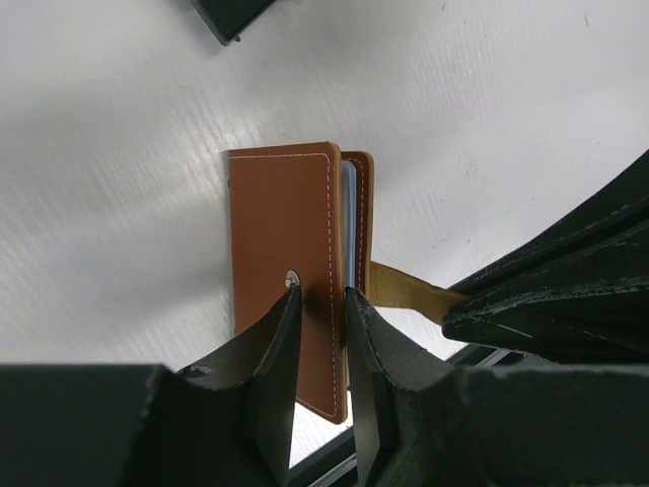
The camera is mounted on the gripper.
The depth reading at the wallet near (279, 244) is 156 millimetres.
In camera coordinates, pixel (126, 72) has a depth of 162 millimetres.
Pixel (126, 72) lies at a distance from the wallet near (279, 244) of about 97 millimetres.
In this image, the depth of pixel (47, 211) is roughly 160 millimetres.
